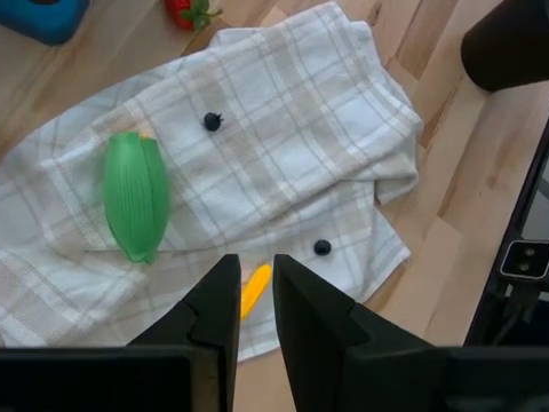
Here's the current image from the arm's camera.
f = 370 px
Question: Per the end effector's camera, does it need to go up or down to point at the red strawberry?
Answer: up

Question: Need depth of the red strawberry from the camera.
Answer: 12.6 inches

Question: How far do I need to slide sideways to line up with the red strawberry?
Answer: left 1.7 inches

Question: Along the line the hand is pointing, how far ahead of the fingertips does the white checked towel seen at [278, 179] lie?
Answer: 8.6 inches

Question: does the tool need to go right to center on the white checked towel
True or false?
Answer: true

